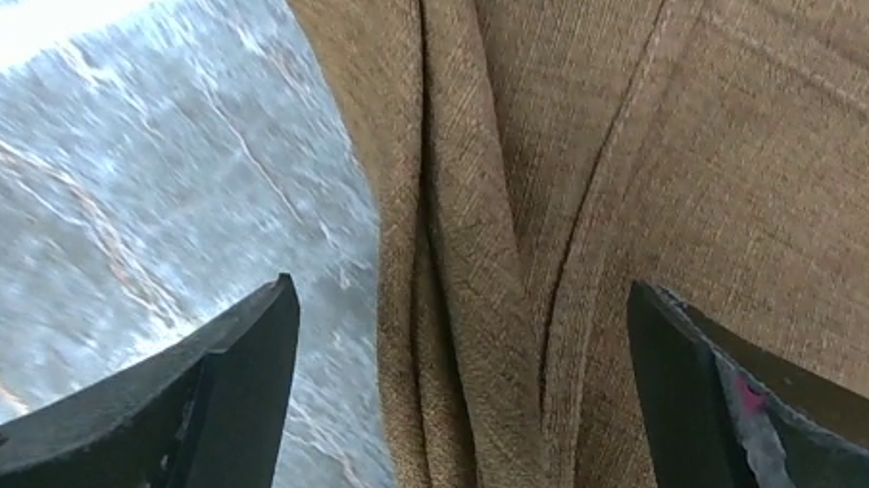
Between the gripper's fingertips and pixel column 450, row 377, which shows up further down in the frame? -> pixel column 450, row 377
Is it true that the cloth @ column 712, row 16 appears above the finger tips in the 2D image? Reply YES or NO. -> YES
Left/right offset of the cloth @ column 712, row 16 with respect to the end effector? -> right 0.058 metres
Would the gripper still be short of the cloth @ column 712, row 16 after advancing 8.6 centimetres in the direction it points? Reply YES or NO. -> NO
